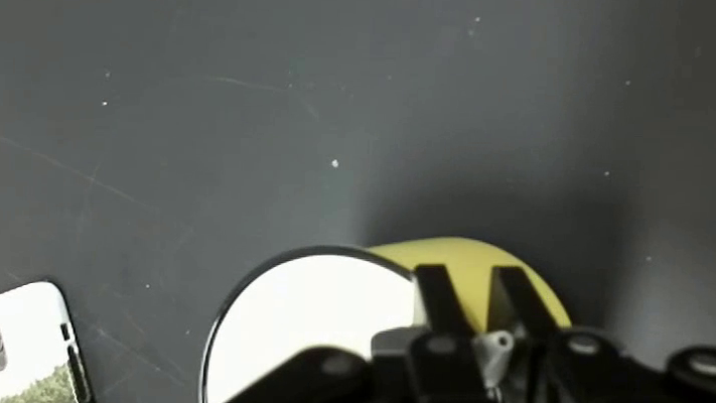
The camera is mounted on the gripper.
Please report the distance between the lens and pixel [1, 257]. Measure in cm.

Around 38.1 cm.

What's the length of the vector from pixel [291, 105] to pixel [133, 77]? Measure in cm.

Around 8.4 cm.

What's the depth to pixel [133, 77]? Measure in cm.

Around 33.2 cm.

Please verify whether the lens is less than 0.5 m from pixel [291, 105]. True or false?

True.

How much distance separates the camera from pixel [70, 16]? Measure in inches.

Around 13.6 in.

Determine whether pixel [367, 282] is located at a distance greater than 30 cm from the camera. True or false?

False.

